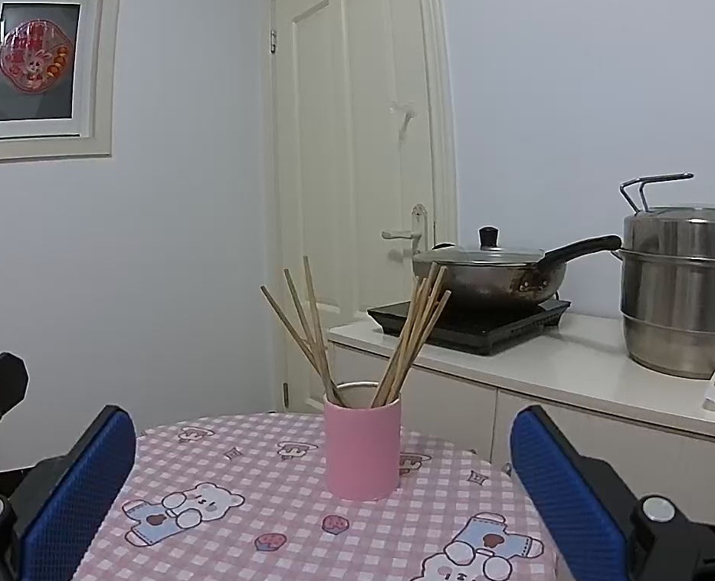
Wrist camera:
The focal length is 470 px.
**Question:** Along the camera's viewing axis, how much farther is the spot at (248, 347) than the spot at (51, 331), in millimetres? A rough figure will do.
**Answer:** 550mm

**Question:** Which object lies further away from the lens, the spot at (375, 395) or the spot at (496, 251)?
**Answer:** the spot at (496, 251)

**Question:** which one is more distant the spot at (549, 395) or the spot at (23, 475)
**Answer:** the spot at (23, 475)

**Question:** Estimate how far from the lens the spot at (72, 527) is. I need it in millimetres. A rough figure will do.
**Answer:** 74mm

**Question:** Estimate the real-world distance between the spot at (549, 395) and the spot at (72, 527). I need it in millimetres. A rough figure will do.
**Answer:** 608mm

**Question:** How far from the spot at (375, 395) is the spot at (496, 251), in millimetres? A rough figure will do.
**Answer:** 528mm

